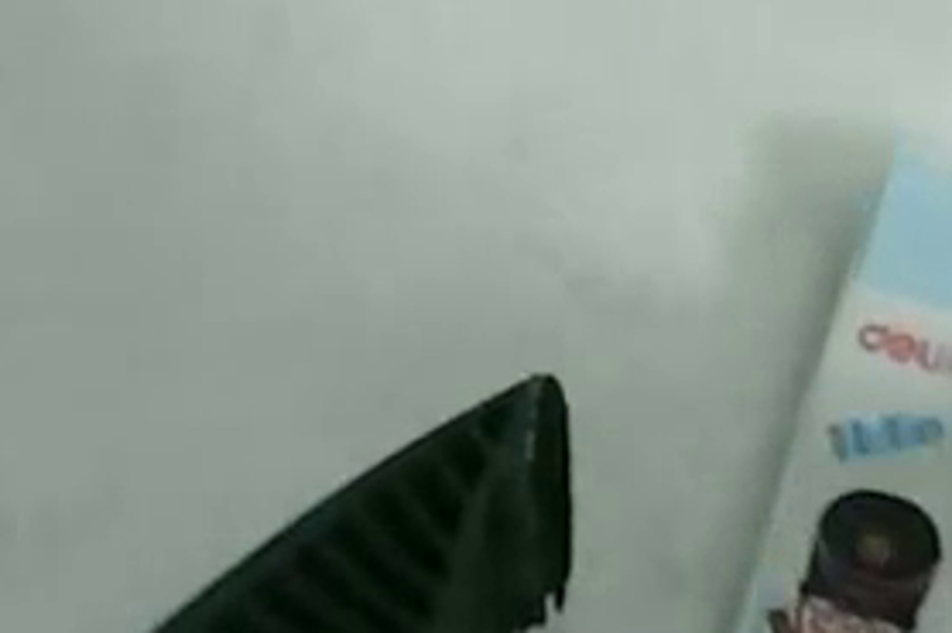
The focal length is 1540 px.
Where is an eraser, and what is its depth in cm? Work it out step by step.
Location: (898, 460)
Edge pixels: (775, 500), (944, 557)
Size in pixels = sqrt((944 - 775)^2 + (557 - 500)^2) = 178 px
Actual size: about 1.7 cm
Distance from the camera = focal length * actual size / size in pixels = 1540 * 1.7 / 178 = 14.7 cm
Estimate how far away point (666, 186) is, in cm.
15.6
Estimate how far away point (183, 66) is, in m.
0.16
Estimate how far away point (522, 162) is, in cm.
15.7
